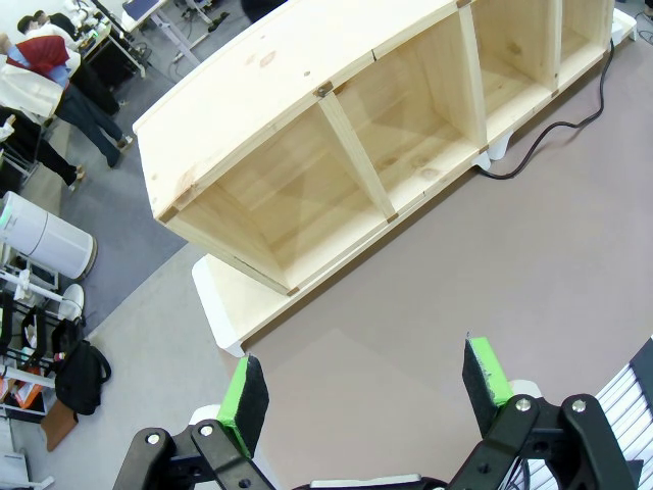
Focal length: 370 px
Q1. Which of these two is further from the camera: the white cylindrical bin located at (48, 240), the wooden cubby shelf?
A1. The white cylindrical bin

